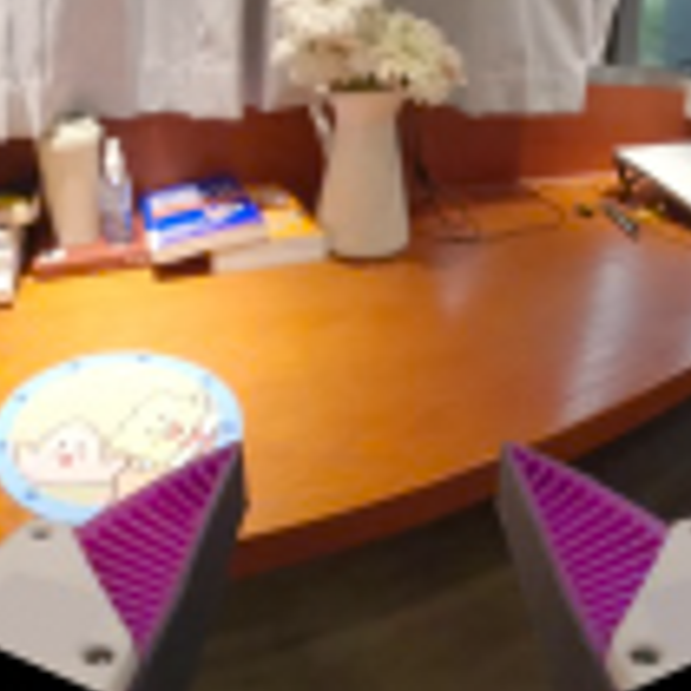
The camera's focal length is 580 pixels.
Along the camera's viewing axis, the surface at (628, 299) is 660 mm out.
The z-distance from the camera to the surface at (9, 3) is 467 mm.
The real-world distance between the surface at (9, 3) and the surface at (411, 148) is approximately 680 mm.
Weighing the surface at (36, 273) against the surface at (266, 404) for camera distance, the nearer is the surface at (266, 404).
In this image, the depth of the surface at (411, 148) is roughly 937 mm.
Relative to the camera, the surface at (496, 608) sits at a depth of 1124 mm.
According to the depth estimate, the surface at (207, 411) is 480 mm from the camera.
